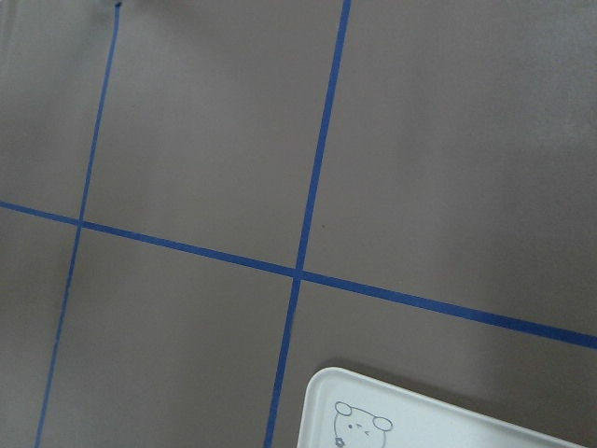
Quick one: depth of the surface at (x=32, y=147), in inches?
29.2in
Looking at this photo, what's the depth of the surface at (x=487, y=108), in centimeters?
41.2cm
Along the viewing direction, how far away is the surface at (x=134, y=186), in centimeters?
61.8cm
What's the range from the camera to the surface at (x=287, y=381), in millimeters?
476mm
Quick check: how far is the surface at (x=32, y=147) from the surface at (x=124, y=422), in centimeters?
48.6cm
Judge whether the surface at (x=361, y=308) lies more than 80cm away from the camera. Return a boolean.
False
